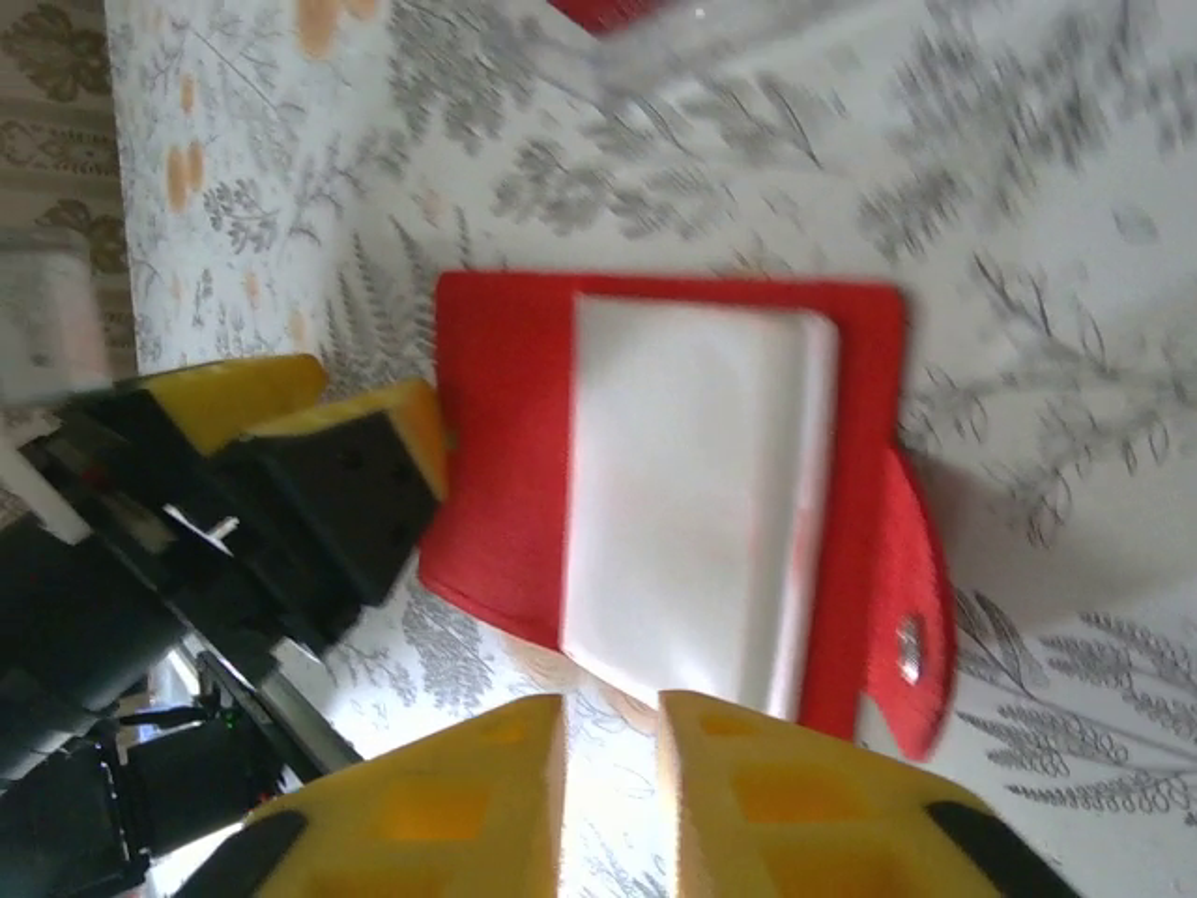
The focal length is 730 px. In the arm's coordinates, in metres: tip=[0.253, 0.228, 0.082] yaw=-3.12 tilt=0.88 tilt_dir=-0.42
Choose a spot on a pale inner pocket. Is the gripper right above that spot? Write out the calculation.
Pale inner pocket: at (692, 496)
Going straight down, the gripper lands at: (874, 603)
Gap right in the picture: about -0.040 m
Gap up in the picture: about 0.017 m
Picture right, in the arm's axes = (cos(yaw), sin(yaw)) = (cos(-3.12), sin(-3.12)) = (-1.000, -0.022)
Picture up, in the arm's axes = (-sin(yaw), cos(yaw)) = (0.022, -1.000)
Move = gap right * picture right + gap up * picture up = -0.040 * (-1.000, -0.022) + 0.017 * (0.022, -1.000) = (0.040, -0.016) m
Goal = tip + move = (0.253, 0.228) + (0.040, -0.016) = (0.293, 0.212) m
Length of the move = sqrt(0.040^2 + (-0.016)^2) = 0.043 m
Lined up (within 0.02 m)? 0.043 >= 0.02, so no
